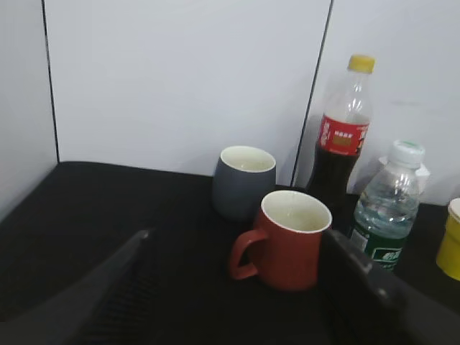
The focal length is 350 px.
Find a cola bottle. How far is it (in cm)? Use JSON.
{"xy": [343, 136], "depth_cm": 46.6}
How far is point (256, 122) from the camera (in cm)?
57.1
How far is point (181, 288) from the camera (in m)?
0.37
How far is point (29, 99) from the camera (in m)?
0.51
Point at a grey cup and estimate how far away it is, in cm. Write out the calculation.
Position in the image: (244, 180)
Edge pixels: (213, 177), (272, 189)
Apparent size = sqrt((272 - 213)^2 + (189 - 177)^2) = 60 px
Actual size ≈ 8.5 cm
Depth = focal length * actual size / apparent size = 350 * 8.5 / 60 = 49.6 cm
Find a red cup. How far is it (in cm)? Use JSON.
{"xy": [284, 240], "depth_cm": 35.9}
